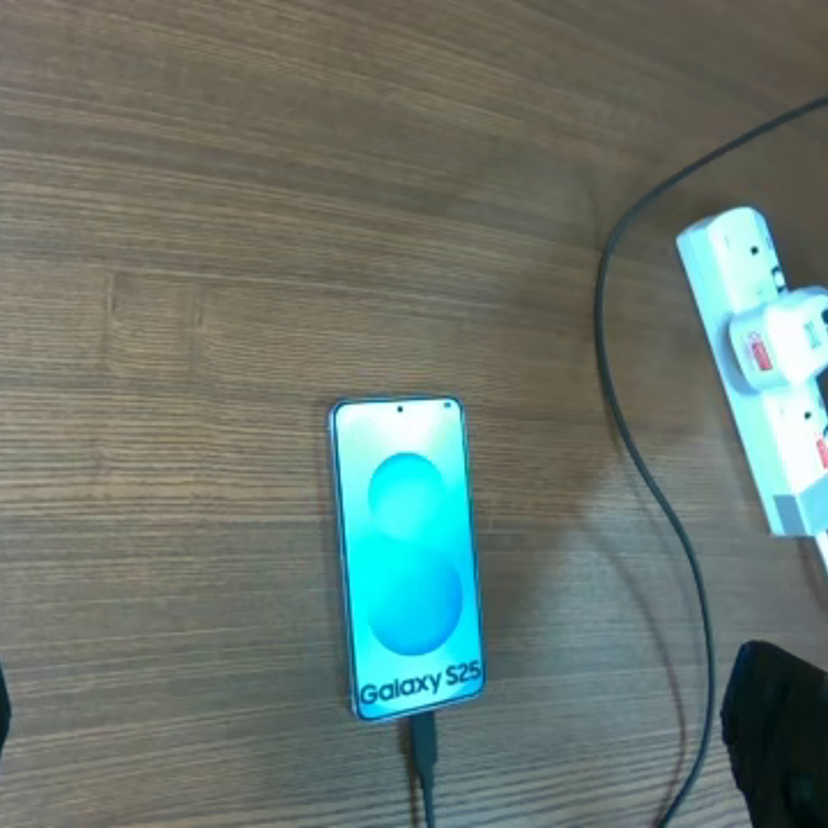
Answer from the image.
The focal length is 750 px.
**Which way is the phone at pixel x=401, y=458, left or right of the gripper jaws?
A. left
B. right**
B

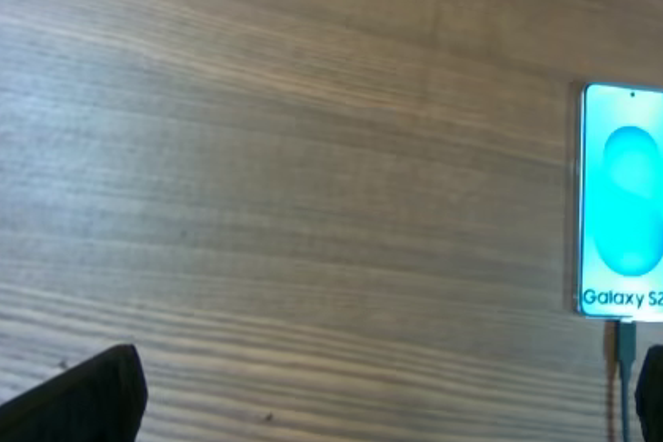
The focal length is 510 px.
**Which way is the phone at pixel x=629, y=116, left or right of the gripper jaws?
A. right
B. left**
A

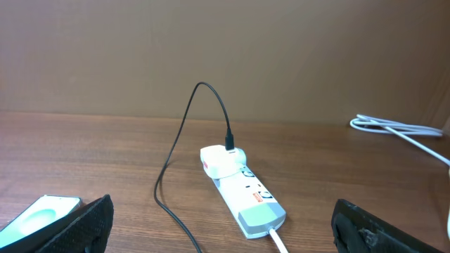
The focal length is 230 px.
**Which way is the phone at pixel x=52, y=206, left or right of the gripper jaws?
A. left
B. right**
A

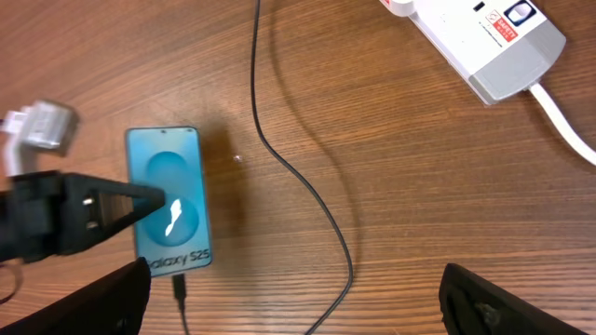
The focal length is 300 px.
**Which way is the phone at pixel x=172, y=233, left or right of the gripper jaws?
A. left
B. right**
A

